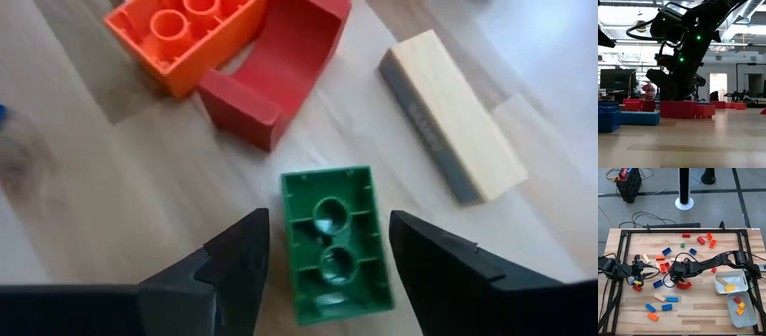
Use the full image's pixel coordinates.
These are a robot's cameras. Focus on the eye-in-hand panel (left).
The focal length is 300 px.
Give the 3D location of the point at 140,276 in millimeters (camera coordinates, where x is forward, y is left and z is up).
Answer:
(110, 60, -39)

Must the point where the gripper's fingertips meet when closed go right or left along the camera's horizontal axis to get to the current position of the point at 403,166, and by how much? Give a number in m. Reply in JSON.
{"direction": "right", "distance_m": 0.032}

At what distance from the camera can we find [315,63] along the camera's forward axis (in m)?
0.127

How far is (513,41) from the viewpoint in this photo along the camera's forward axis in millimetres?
154

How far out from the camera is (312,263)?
3.95 inches

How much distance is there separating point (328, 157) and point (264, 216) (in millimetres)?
43

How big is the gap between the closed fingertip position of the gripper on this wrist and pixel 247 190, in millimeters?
37

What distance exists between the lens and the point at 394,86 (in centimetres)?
13.5

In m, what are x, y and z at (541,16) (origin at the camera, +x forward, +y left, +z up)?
(0.159, -0.126, 0.081)

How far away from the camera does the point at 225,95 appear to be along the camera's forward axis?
99mm

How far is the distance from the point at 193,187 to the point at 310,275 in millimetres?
57

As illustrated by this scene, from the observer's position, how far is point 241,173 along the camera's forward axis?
0.402 ft

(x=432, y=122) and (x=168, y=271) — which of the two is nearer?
(x=168, y=271)

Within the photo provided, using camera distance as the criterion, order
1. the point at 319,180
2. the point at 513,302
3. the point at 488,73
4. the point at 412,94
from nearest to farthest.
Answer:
1. the point at 513,302
2. the point at 319,180
3. the point at 412,94
4. the point at 488,73

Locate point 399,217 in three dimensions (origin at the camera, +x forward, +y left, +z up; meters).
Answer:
(0.097, -0.030, -0.015)

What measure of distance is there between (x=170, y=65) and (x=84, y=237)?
2.78 inches

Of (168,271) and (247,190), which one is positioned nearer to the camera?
(168,271)

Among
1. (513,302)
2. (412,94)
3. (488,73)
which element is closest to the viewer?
(513,302)

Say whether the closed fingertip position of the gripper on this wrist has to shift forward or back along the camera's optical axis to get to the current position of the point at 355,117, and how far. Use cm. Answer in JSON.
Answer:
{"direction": "forward", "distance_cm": 2.5}

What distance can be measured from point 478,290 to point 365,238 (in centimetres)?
4.5

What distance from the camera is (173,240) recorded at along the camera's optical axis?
0.114 metres

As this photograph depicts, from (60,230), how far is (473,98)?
16.9cm

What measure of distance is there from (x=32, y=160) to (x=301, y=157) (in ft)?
0.340

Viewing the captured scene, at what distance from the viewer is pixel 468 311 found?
2.50 inches

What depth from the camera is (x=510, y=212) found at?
13.2 centimetres

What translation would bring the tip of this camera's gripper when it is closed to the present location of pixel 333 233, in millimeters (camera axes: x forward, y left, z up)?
(-9, 1, -3)
